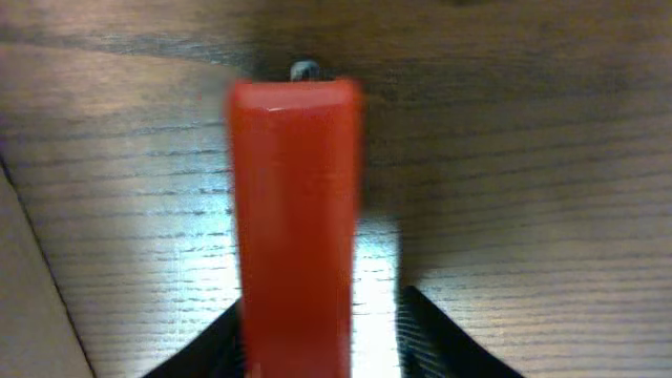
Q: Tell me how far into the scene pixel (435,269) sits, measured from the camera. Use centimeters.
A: 9.6 cm
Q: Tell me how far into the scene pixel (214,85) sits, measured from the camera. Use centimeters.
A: 8.1 cm
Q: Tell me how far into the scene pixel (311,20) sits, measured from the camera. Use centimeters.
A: 7.5 cm
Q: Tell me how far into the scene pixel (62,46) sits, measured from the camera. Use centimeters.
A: 7.8 cm
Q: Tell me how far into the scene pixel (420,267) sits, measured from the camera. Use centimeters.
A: 9.6 cm
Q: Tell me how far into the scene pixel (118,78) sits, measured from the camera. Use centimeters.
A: 8.1 cm
